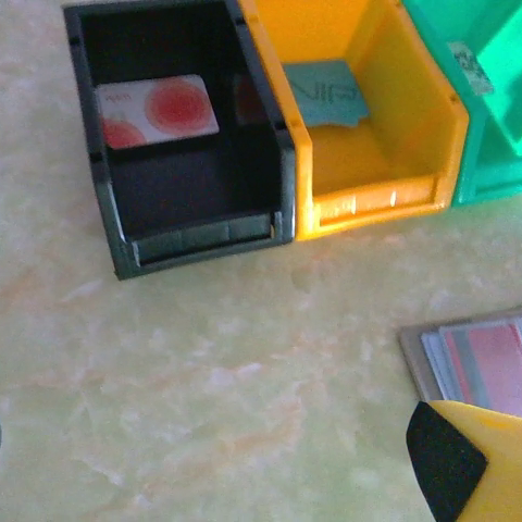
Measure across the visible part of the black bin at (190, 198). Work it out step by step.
Physical span ≈ 11.8 cm
Edges: (87, 143), (278, 105)
Apparent span = √((278 − 87)² + (143 − 105)²) = 195 px
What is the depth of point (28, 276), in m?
0.294
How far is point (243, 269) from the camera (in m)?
0.308
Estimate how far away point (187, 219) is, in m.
0.313
